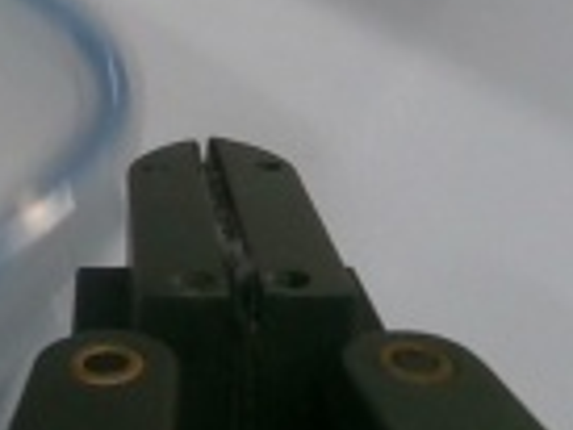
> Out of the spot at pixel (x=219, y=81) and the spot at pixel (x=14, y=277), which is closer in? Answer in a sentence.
Of the spot at pixel (x=14, y=277) and the spot at pixel (x=219, y=81), the one nearer the lens is the spot at pixel (x=14, y=277).
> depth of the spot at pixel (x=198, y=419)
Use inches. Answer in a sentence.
Relative to the camera, the spot at pixel (x=198, y=419) sits at a depth of 3.2 inches.
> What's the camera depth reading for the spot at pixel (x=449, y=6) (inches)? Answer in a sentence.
The spot at pixel (x=449, y=6) lies at roughly 9.3 inches from the camera.
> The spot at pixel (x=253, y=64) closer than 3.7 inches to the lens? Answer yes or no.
No
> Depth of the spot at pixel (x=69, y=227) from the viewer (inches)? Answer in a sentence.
Relative to the camera, the spot at pixel (x=69, y=227) sits at a depth of 7.6 inches.
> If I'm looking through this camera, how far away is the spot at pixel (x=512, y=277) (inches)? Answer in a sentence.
The spot at pixel (x=512, y=277) appears at a camera distance of 8.3 inches.
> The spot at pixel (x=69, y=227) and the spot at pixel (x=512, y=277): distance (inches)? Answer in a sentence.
A string stretched from the spot at pixel (x=69, y=227) to the spot at pixel (x=512, y=277) would measure 3.8 inches.
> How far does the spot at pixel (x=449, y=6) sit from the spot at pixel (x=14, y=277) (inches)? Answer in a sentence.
The distance of the spot at pixel (x=14, y=277) from the spot at pixel (x=449, y=6) is about 5.0 inches.
